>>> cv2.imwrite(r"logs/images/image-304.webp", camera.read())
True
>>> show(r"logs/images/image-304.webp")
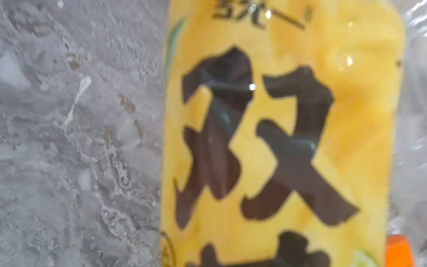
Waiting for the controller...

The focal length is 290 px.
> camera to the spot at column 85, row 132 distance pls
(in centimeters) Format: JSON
{"value_cm": 17.3}
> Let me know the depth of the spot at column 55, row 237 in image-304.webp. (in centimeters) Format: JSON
{"value_cm": 16.0}
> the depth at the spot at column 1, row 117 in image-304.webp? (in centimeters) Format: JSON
{"value_cm": 17.0}
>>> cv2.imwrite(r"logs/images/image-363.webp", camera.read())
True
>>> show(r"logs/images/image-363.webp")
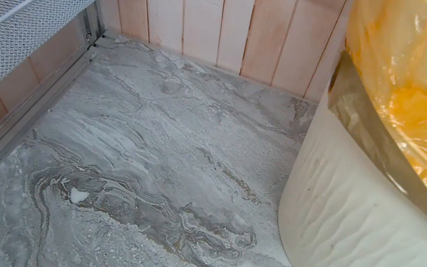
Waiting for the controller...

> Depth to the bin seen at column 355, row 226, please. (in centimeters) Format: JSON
{"value_cm": 21.5}
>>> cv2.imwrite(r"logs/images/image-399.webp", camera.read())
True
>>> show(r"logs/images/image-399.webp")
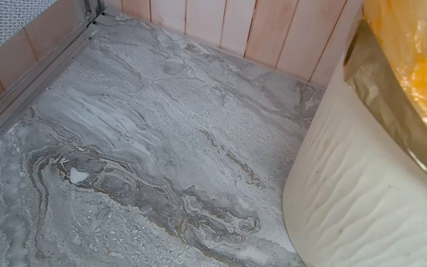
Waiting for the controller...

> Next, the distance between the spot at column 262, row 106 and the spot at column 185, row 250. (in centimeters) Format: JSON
{"value_cm": 25.3}
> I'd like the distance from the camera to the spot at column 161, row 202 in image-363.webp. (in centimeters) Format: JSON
{"value_cm": 38.2}
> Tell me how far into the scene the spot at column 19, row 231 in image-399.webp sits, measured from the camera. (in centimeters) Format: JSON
{"value_cm": 32.8}
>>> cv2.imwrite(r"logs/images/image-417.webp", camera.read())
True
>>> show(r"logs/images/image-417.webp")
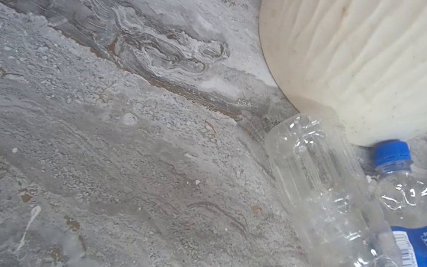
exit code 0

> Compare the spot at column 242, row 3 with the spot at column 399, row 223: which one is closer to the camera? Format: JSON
{"value": "spot at column 399, row 223"}
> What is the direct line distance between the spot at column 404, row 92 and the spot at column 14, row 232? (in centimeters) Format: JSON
{"value_cm": 27.2}
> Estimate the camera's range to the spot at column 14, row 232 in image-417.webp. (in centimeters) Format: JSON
{"value_cm": 20.5}
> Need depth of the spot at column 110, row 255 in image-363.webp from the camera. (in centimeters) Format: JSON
{"value_cm": 33.6}
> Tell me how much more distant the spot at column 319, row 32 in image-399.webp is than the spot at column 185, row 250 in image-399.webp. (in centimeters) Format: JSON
{"value_cm": 17.7}
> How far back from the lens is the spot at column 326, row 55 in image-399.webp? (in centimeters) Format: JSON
{"value_cm": 52.6}
